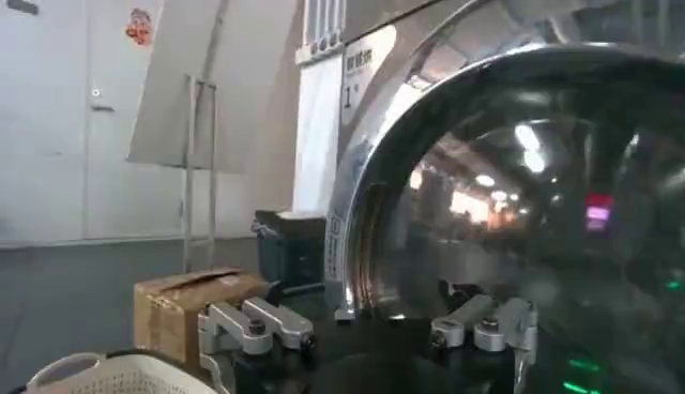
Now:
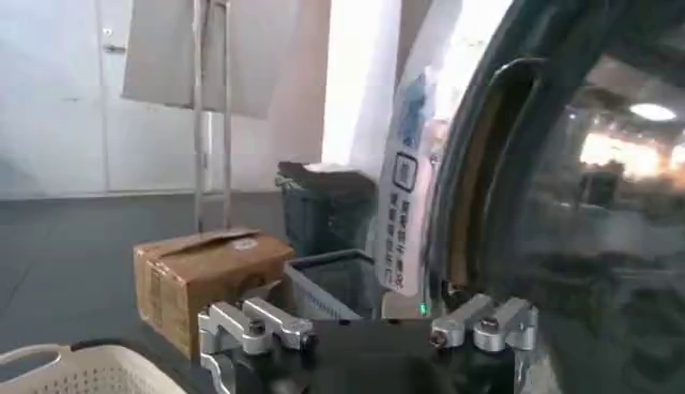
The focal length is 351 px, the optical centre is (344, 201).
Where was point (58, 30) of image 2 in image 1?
[50, 93]
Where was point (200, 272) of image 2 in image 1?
[194, 303]
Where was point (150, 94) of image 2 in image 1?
[151, 158]
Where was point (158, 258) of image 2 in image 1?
[159, 293]
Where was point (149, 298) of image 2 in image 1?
[147, 328]
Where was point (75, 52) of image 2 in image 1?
[64, 112]
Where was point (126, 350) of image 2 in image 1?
[150, 358]
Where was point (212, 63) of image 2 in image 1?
[203, 132]
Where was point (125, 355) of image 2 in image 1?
[149, 363]
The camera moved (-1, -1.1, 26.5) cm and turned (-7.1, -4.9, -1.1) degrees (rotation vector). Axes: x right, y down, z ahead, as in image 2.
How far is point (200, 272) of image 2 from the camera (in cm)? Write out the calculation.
In image 1: (194, 303)
Lens distortion: small
Without the rotation = (194, 303) rotated by (7.1, 4.9, 1.1) degrees = (230, 252)
Parallax in x = 230 - 200 = 30 px
Pixels from centre = 230 - 344 = -114 px
Depth = (focal length * move right - pixels from centre * move ahead) / parallax = (351 * (-1) - (-114) * 26.5) / 30 = (-351 - (-3021)) / 30 = 2670 / 30 = 89.0 cm
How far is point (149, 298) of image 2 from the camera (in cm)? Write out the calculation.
In image 1: (147, 328)
Lens distortion: small
Without the rotation = (147, 328) rotated by (7.1, 4.9, 1.1) degrees = (189, 273)
Parallax in x = 189 - 149 = 40 px
Pixels from centre = 189 - 344 = -155 px
Depth = (focal length * move right - pixels from centre * move ahead) / parallax = (351 * (-1) - (-155) * 26.5) / 40 = (-351 - (-4107.5)) / 40 = 3756.5 / 40 = 93.9 cm
